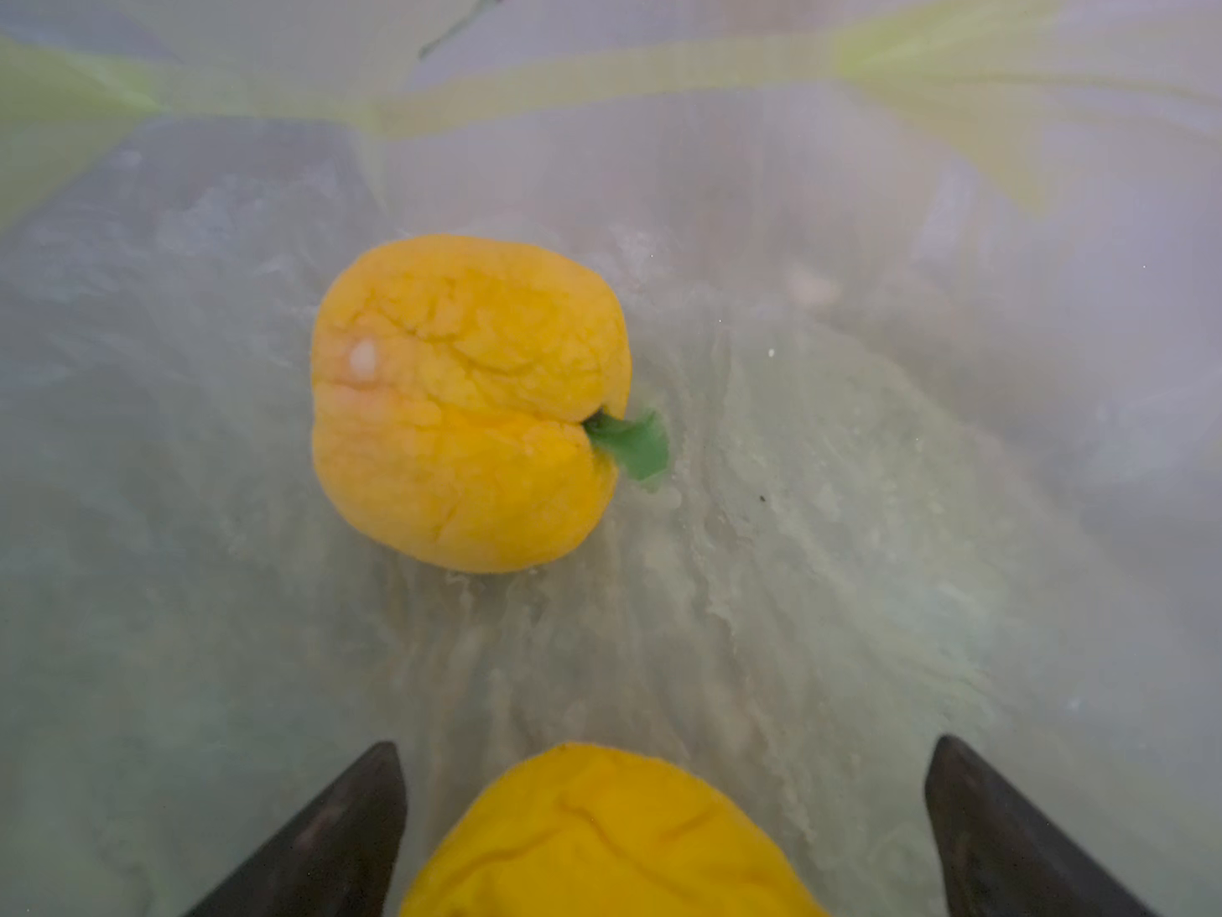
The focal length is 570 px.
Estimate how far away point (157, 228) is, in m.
0.156
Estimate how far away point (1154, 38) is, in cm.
32.2
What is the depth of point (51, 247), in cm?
14.7
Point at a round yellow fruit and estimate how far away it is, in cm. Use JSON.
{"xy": [468, 353], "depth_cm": 10.0}
